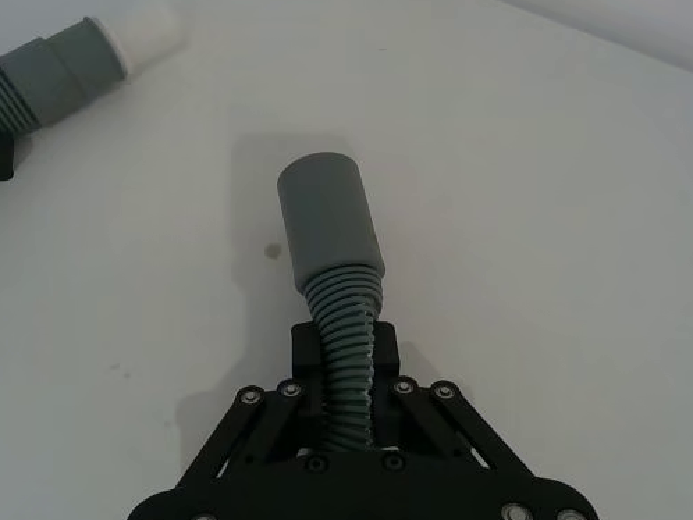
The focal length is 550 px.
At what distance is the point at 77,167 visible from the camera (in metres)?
0.18

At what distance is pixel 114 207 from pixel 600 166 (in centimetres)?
16.2

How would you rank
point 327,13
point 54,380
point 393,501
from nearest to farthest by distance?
point 393,501 → point 54,380 → point 327,13

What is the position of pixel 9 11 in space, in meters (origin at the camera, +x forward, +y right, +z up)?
(0.202, -0.128, 0.094)

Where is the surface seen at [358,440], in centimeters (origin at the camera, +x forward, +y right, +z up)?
(14.6, 0.3, -4.8)

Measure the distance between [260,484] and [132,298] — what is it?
0.08m

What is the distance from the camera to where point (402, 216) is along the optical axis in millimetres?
177

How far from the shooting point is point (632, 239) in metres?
0.18

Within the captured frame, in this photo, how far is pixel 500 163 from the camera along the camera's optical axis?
18.8cm

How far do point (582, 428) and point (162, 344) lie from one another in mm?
122

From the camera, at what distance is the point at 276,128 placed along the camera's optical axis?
0.19 meters

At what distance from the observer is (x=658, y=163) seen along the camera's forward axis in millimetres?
192

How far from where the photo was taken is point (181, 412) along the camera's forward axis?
14.9 cm

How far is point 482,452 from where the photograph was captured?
5.11 inches

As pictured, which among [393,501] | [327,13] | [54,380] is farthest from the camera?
[327,13]

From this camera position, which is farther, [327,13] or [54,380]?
[327,13]

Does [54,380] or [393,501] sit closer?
[393,501]

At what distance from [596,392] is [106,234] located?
15.5 cm

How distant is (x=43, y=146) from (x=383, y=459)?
0.15 metres

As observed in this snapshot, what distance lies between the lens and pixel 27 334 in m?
0.15

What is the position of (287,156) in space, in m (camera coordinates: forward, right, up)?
(0.183, -0.020, 0.035)

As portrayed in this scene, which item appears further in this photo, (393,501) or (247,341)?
(247,341)

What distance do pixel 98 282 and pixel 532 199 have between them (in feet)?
0.46
